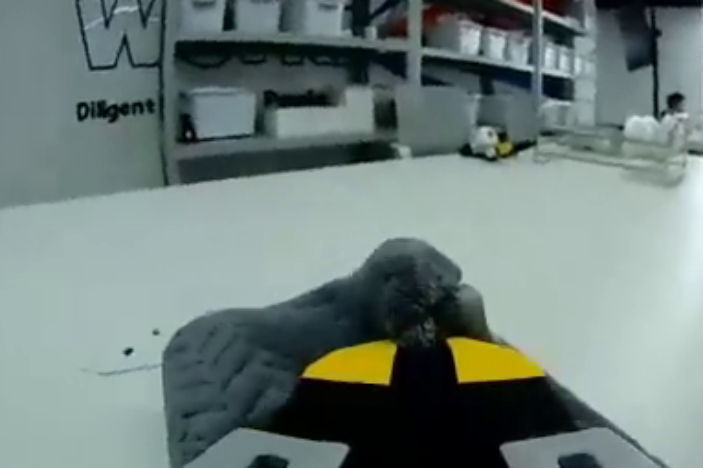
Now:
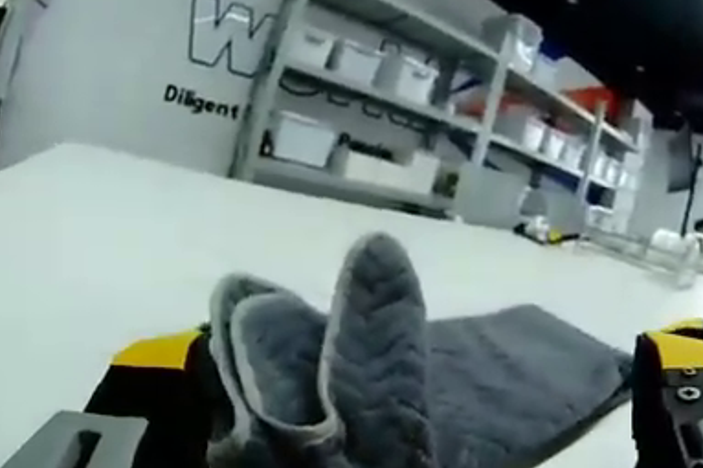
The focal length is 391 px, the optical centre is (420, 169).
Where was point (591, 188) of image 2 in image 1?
[546, 81]
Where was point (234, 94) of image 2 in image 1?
[143, 88]
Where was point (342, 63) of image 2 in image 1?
[240, 18]
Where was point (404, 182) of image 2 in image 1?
[343, 124]
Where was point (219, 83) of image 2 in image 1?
[125, 82]
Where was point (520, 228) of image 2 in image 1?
[466, 148]
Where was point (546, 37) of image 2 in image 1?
out of view
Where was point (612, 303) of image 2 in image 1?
[587, 243]
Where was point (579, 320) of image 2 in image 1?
[532, 305]
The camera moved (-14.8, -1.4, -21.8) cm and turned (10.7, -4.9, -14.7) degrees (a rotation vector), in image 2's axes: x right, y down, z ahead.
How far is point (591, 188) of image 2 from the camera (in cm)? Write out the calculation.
Same point in image 1: (546, 81)
Lens distortion: too large to triangulate
Depth by eye ≈ 465.5 cm
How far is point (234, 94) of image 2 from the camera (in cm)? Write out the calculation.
Same point in image 1: (143, 88)
Lens distortion: too large to triangulate
Depth by eye ≈ 233.3 cm
